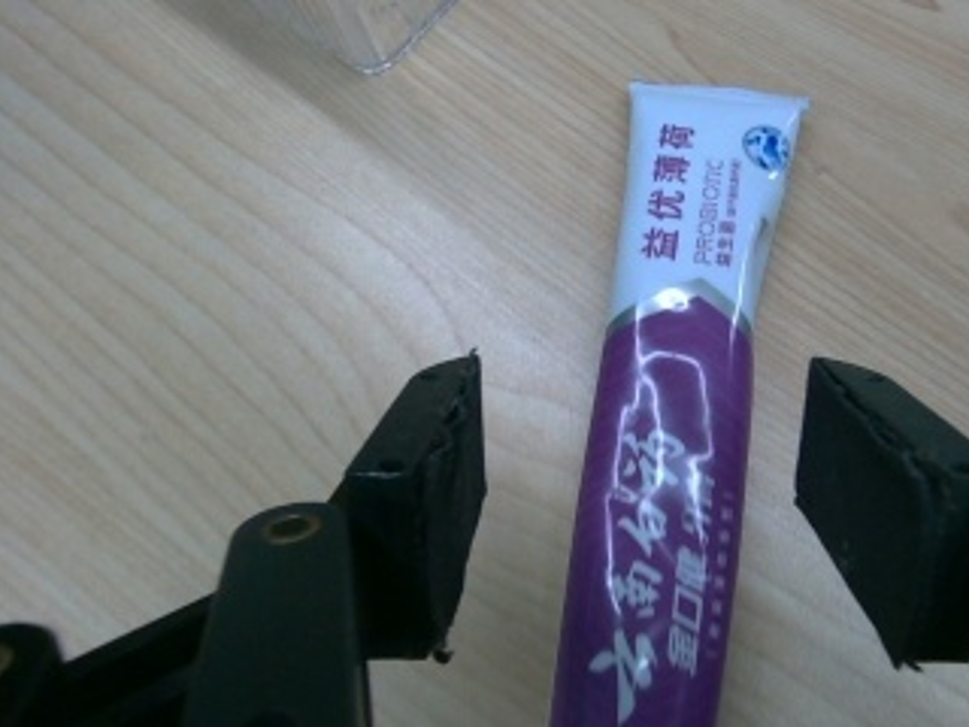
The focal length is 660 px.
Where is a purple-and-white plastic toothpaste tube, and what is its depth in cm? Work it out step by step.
Pixel: (673, 455)
Edge pixels: (595, 400), (749, 420)
Size in pixels = sqrt((749 - 595)**2 + (420 - 400)**2) = 155 px
True size ~ 3.2 cm
Depth = focal length * true size / size in pixels = 660 * 3.2 / 155 = 13.6 cm
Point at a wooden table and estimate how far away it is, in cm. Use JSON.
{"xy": [174, 274], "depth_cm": 17.0}
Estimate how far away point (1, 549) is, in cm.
15.3
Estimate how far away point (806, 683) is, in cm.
14.0
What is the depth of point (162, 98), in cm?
18.7
